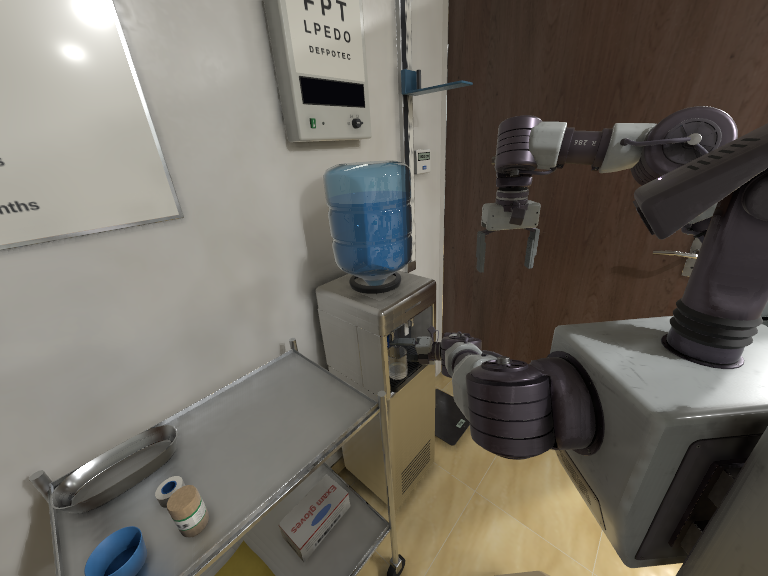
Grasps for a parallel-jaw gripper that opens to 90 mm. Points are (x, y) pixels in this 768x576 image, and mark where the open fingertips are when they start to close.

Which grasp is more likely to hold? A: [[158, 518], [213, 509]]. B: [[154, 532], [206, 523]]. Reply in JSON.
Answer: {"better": "A", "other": "slips"}

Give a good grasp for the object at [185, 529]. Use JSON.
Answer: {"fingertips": [[166, 526], [207, 494]]}

